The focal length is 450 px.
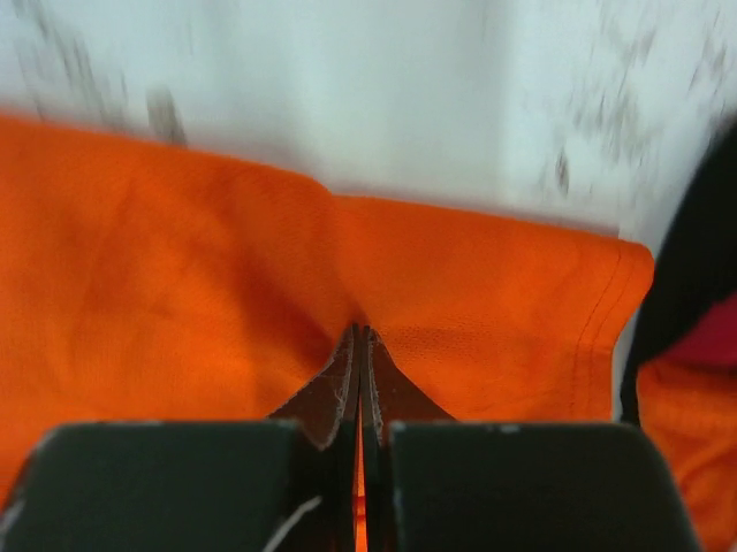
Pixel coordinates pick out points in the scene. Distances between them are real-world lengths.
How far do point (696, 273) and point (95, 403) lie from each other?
217 millimetres

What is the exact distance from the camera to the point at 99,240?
0.384 ft

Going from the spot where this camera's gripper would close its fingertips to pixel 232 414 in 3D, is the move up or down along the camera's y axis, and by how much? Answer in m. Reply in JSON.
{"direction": "down", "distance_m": 0.023}

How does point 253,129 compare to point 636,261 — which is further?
point 636,261

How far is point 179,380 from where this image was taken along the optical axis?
135 millimetres

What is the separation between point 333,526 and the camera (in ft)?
0.199

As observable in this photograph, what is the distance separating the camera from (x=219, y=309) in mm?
132

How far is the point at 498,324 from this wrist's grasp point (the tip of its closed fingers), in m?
0.048

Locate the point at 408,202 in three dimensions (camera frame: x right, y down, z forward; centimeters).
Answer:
(1.3, -2.3, 14.1)

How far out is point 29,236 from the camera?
0.369 ft

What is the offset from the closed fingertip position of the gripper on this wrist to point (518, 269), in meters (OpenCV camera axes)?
(0.054, -0.023, 0.004)

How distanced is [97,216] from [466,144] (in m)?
0.109

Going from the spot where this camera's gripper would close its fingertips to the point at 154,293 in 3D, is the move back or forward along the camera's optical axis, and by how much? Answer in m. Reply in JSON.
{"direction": "back", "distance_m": 0.023}

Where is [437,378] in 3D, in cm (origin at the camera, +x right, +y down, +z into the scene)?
(2.5, 3.5, 15.6)

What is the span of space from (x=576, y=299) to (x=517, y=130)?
6.4 cm

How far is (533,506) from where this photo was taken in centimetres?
3.0

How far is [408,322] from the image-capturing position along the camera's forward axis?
14.9cm

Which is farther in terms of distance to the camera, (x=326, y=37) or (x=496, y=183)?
(x=496, y=183)

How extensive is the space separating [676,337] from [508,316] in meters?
0.077

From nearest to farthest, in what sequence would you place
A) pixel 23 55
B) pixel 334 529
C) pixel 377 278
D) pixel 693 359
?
pixel 334 529, pixel 23 55, pixel 377 278, pixel 693 359

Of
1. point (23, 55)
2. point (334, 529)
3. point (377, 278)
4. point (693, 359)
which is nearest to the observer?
point (334, 529)

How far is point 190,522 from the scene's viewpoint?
30mm

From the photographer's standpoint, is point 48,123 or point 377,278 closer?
point 48,123

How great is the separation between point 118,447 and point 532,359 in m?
0.155

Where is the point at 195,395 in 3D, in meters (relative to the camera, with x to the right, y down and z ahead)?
(-0.053, 0.036, 0.138)

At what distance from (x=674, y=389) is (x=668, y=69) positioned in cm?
11.5

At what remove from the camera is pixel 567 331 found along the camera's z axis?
0.546 feet
